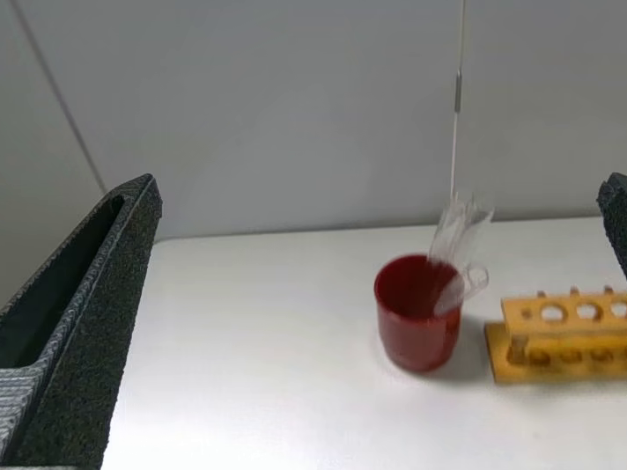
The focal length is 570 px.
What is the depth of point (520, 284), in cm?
61.2
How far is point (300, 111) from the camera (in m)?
0.603
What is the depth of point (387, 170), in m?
0.651
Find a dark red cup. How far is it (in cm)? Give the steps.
Position in the image: (416, 333)
Edge pixels: (415, 254), (422, 372)
Span in pixels = sqrt((422 - 415)**2 + (372 - 254)**2) = 118 px
Real span ~ 11.1 cm
Distance from the camera = focal length * real span / span in pixels = 570 * 11.1 / 118 = 53.6 cm
